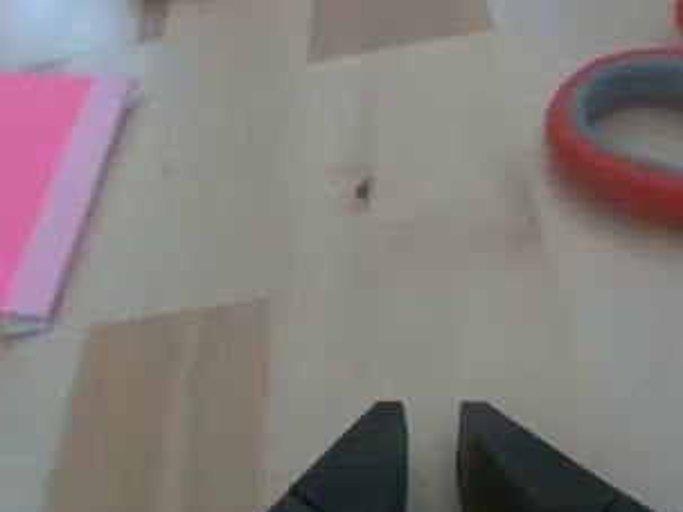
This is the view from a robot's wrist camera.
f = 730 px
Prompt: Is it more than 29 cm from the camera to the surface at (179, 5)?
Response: No

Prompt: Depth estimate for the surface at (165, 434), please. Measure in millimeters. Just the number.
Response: 125

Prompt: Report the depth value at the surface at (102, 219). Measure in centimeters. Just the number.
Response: 16.6

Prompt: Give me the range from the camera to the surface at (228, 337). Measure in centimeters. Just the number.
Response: 13.6

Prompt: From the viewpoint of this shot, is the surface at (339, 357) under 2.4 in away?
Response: No

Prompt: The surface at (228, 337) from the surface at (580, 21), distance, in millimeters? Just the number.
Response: 111

